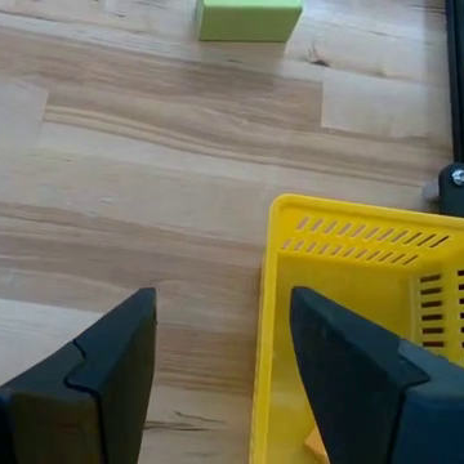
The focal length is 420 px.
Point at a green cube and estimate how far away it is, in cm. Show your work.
Pixel: (233, 19)
Edges: (196, 21), (297, 21)
Apparent size = 297 − 196 = 101 px
Physical size ≈ 6.3 cm
Depth = focal length × physical size ÷ apparent size = 420 × 6.3 ÷ 101 = 26.2 cm
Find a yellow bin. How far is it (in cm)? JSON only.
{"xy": [410, 266], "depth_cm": 23.5}
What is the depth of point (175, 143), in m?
0.256
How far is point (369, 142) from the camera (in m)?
0.268
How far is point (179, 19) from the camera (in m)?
0.279
